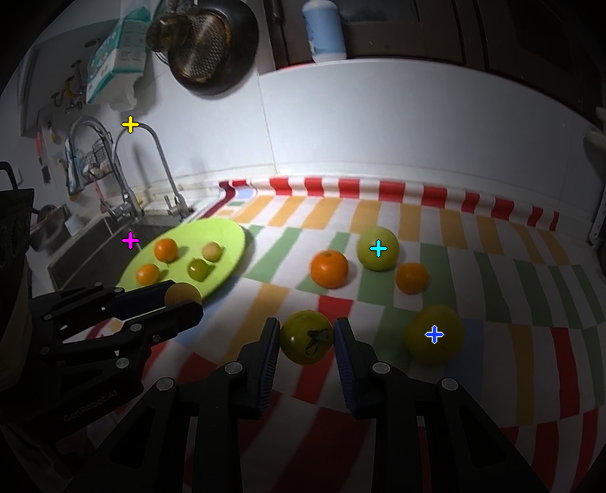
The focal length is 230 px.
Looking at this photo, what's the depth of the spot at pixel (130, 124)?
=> 29.4 cm
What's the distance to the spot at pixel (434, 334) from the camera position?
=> 14.5 cm
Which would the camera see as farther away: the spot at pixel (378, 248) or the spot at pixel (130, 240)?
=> the spot at pixel (130, 240)
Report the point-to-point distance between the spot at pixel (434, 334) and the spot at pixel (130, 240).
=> 66.6 cm
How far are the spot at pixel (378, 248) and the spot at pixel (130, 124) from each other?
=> 48.5 cm
